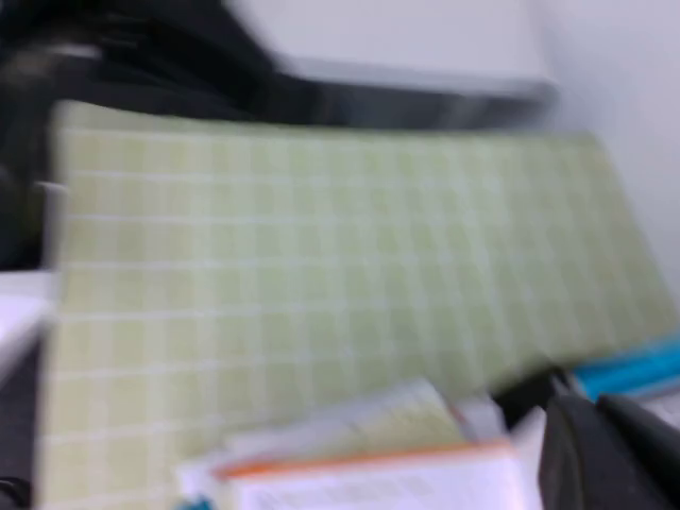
[request] Measured from the camera, is the spot at pixel (106, 369) farther than the spot at pixel (323, 206)?
[reply] no
[request] Measured from the camera, is the spot at pixel (108, 166) farther than the spot at pixel (644, 435)?
[reply] yes
[request] Measured from the camera, is the spot at pixel (254, 162) farther than the spot at pixel (112, 448)?
[reply] yes
[request] Compute the depth of the spot at pixel (436, 421) in camera coordinates.
[reply] about 47.3 cm
[request] Roughly how far is the spot at pixel (106, 369) from the spot at pixel (254, 162) in the actual scene?
[reply] about 24.7 cm
